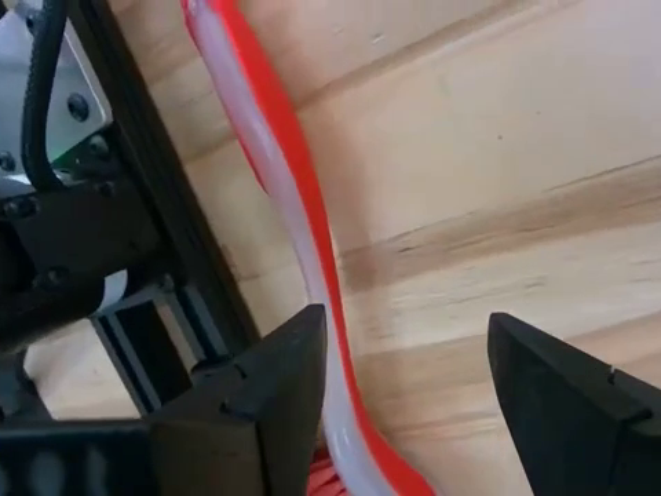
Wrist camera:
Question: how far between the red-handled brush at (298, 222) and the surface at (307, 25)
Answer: 8.3 cm.

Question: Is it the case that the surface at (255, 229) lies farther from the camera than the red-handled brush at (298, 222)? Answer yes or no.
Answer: Yes.

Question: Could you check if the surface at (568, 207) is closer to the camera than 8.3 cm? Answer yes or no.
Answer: No.

